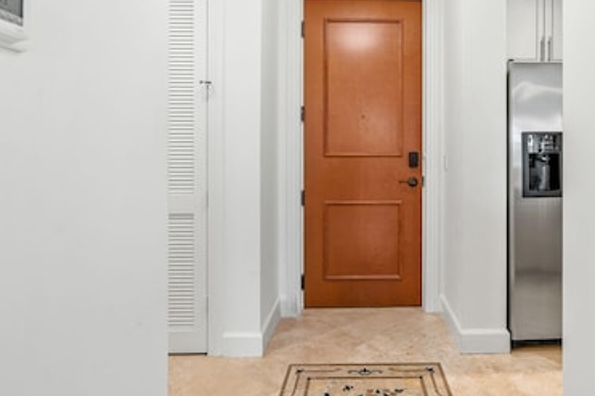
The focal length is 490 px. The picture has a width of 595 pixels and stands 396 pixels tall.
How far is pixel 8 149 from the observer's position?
2.82ft

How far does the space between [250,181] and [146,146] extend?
5.28 ft

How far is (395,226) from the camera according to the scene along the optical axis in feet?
11.7

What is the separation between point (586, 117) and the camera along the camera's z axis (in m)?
1.23

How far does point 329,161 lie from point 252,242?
3.19ft

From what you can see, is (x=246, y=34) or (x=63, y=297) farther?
(x=246, y=34)

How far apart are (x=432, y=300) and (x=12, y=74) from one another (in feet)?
10.3

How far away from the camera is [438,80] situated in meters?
3.39

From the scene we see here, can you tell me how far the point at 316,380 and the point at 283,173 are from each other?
151 cm

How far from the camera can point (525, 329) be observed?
2757 mm

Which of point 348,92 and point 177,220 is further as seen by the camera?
point 348,92

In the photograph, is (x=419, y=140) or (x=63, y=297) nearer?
(x=63, y=297)

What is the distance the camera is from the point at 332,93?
3552 mm

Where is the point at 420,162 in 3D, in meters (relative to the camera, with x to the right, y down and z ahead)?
(0.92, -0.26, 3.51)

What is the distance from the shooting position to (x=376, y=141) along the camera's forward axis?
3.54 meters

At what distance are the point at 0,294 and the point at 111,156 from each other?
397mm

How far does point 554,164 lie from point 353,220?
4.80 ft

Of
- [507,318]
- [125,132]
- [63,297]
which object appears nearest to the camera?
[63,297]

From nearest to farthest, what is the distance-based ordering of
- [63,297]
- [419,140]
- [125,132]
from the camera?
[63,297]
[125,132]
[419,140]

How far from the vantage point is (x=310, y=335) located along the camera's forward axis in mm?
3184

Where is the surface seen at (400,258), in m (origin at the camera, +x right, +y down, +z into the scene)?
(0.78, 0.45, 3.58)

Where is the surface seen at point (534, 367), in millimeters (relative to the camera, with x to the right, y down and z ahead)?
(1286, 920, 2514)

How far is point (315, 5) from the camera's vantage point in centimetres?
354
